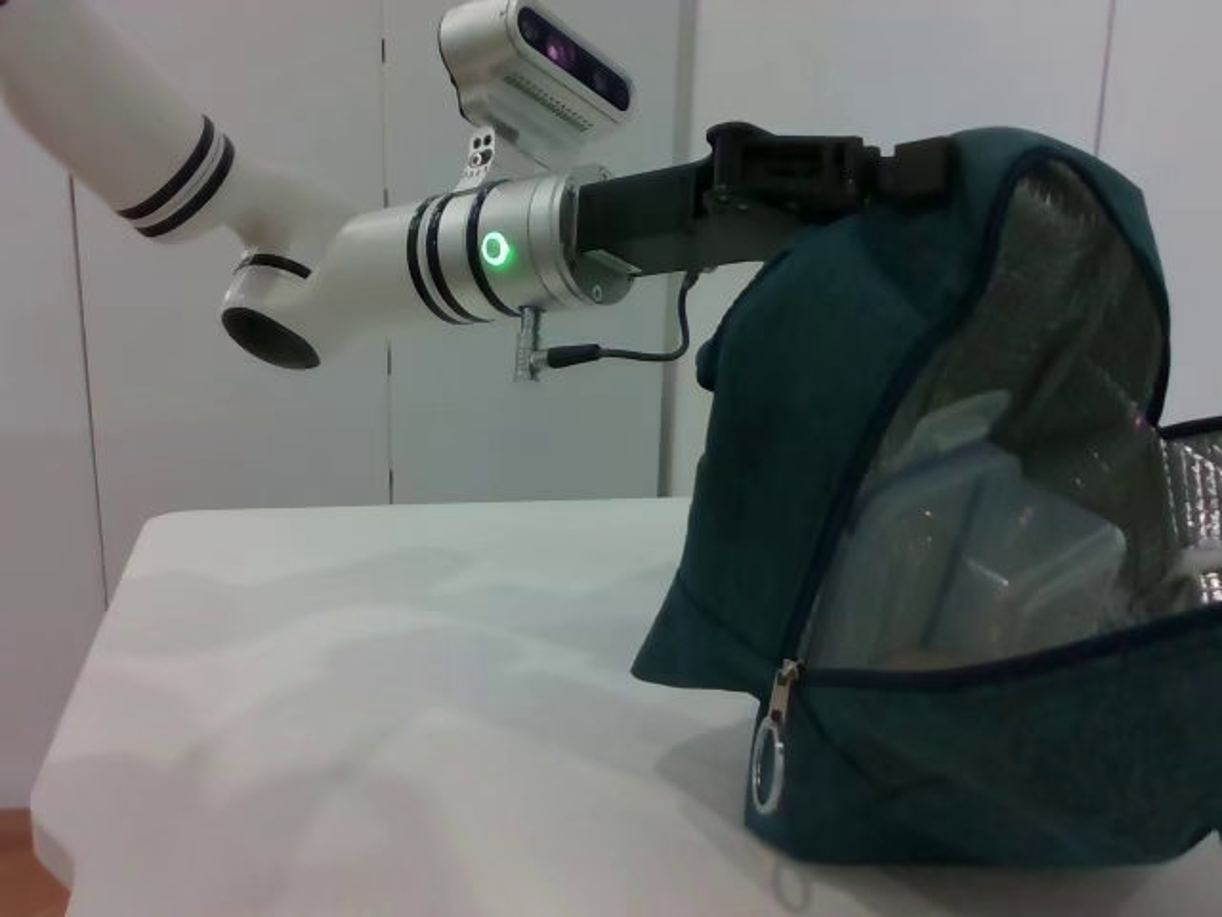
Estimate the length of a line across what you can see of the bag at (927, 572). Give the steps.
Physical size ≈ 22.8 cm
Opposite edges: (927, 209), (927, 862)
Size in pixels = 862 - 209 = 653 px
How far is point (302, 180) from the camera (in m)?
0.538
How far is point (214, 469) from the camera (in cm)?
139.7
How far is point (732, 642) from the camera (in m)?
0.385
